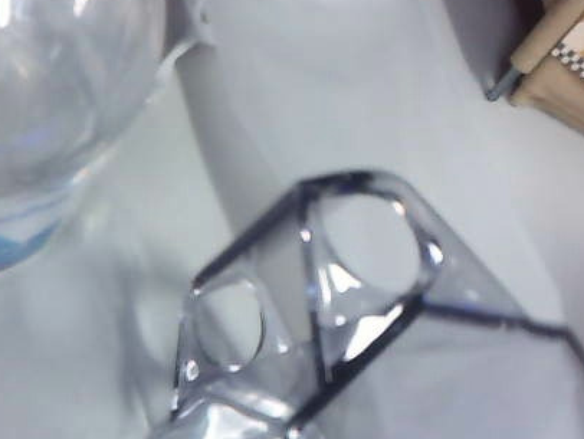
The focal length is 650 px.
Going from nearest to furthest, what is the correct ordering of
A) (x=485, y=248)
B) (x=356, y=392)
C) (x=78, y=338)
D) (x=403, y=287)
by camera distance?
(x=78, y=338)
(x=356, y=392)
(x=403, y=287)
(x=485, y=248)

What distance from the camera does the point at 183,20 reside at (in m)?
0.229

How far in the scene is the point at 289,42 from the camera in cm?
25.0

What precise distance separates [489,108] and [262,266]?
0.142 metres

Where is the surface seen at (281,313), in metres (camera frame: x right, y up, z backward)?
(-0.004, -0.031, -0.215)

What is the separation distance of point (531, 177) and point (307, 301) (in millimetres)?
134

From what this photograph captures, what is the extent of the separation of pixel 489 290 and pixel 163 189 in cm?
13.9

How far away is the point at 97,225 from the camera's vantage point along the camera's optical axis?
19.1cm

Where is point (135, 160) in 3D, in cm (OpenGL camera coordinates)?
(-4.9, 1.9, -20.4)

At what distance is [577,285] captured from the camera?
29.2cm

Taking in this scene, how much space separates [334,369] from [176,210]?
7.5 cm

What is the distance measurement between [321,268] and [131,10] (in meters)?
0.129

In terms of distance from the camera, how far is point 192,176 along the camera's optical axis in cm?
21.2

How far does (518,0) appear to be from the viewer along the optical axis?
33.4 cm

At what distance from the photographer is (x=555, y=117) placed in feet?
1.033

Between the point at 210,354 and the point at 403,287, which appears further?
the point at 403,287

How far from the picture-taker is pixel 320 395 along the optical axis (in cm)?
21.2

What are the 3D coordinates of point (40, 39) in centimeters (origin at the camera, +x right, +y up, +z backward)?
(-4.1, 3.0, -10.7)

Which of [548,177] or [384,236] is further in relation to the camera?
[548,177]

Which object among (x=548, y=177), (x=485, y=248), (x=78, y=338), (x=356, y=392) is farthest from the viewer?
(x=548, y=177)

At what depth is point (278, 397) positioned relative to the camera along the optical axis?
0.668 feet

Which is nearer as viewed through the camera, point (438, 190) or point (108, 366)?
point (108, 366)

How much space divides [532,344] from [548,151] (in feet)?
0.307
